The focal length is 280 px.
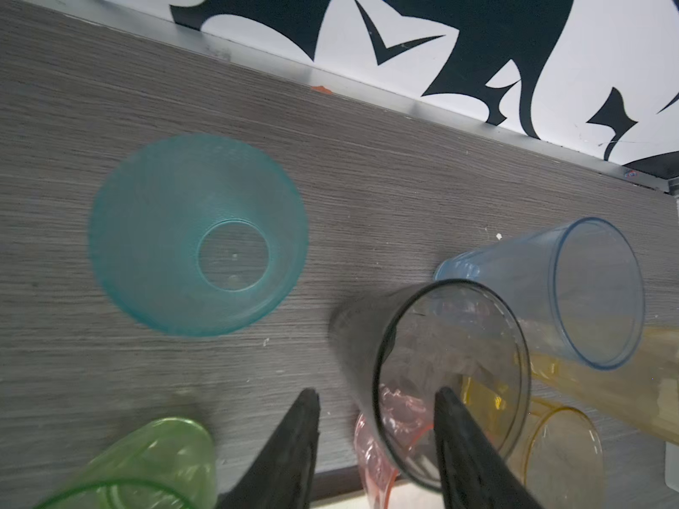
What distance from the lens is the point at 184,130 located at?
232 mm

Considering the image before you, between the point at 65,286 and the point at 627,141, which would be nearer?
the point at 65,286

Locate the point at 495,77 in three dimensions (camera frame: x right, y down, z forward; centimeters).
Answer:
(16.0, -17.0, 26.9)

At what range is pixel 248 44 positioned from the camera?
0.255 m

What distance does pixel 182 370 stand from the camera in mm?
216

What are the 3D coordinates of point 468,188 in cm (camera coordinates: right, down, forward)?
(14.4, -6.9, 29.9)

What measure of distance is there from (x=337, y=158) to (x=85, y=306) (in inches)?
8.09

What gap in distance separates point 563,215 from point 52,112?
500 mm

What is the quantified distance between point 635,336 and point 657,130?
34.8 centimetres

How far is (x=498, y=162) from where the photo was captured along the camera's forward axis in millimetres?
314

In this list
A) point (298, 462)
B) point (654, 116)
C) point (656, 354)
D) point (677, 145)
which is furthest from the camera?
point (677, 145)

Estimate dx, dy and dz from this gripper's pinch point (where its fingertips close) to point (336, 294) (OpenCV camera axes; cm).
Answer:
(-1.3, -1.5, 15.3)

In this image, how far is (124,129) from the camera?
22.2cm

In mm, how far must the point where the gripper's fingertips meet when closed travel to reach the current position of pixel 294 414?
28

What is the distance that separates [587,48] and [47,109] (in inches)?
16.83

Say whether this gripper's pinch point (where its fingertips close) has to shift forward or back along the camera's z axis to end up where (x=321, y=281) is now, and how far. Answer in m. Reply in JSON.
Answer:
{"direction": "forward", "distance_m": 0.151}

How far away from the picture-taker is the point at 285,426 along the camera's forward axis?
7.8 centimetres

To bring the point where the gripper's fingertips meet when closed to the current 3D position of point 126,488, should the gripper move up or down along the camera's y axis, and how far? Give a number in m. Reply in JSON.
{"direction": "down", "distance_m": 0.045}

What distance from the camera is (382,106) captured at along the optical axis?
0.278 metres

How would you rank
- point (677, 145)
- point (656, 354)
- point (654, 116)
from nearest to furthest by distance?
point (656, 354)
point (654, 116)
point (677, 145)

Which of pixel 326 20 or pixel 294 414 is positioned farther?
pixel 326 20

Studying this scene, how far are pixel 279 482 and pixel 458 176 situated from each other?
0.986 ft

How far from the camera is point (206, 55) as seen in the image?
0.787 feet

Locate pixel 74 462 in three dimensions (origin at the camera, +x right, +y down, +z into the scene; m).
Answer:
(-0.160, 0.119, 0.199)

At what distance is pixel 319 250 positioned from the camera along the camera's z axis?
249 mm

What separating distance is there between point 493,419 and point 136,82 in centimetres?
31.1

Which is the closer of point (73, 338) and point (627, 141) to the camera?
point (73, 338)
